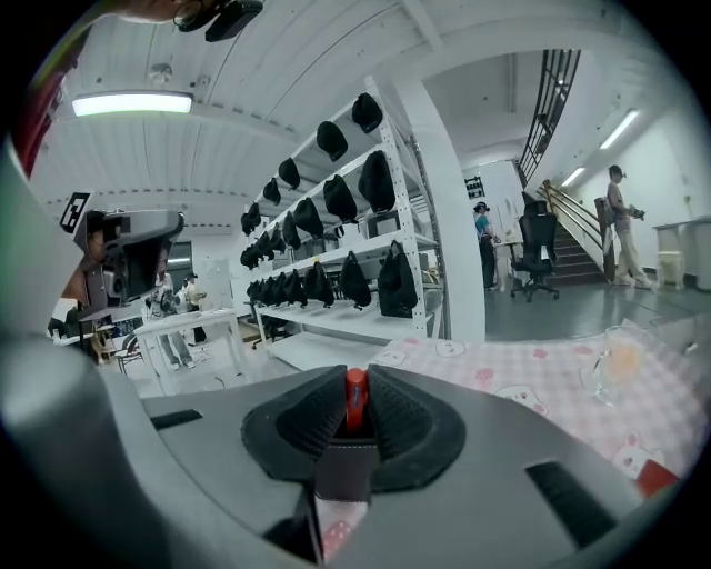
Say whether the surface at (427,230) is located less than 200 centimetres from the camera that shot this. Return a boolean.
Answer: True
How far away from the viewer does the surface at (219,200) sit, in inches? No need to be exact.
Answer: Close to 106 inches.
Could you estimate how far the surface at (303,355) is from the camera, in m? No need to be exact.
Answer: Close to 1.70 metres.
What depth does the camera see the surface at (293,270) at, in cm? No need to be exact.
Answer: I'd say 116 centimetres.
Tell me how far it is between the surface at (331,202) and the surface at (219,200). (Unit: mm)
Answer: Roughly 3611 millimetres in a straight line.
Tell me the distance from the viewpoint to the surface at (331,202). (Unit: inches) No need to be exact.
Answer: Maybe 30 inches.
